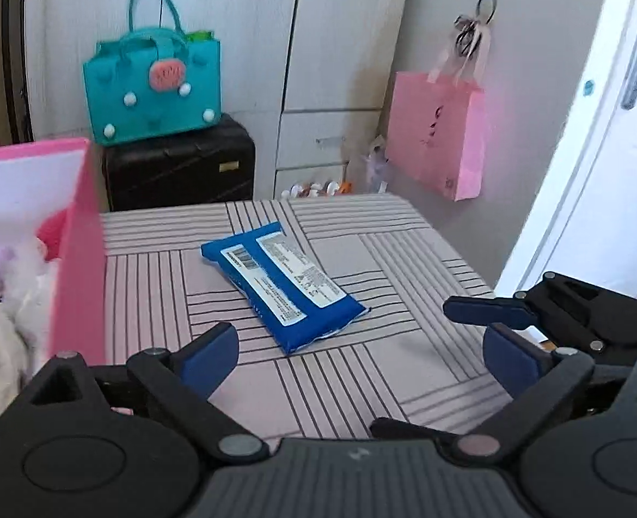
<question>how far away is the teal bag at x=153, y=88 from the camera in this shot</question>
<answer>Maybe 72.1 cm.</answer>
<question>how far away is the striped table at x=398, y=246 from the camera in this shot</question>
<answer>Maybe 42.0 cm.</answer>
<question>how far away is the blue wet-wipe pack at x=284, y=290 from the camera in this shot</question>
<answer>Maybe 32.0 cm.</answer>
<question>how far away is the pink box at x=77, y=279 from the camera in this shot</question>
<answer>Maybe 20.8 cm.</answer>
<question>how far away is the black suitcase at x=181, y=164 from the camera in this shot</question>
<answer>Maybe 82.9 cm.</answer>
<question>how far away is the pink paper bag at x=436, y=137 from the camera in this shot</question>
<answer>Maybe 91.4 cm.</answer>
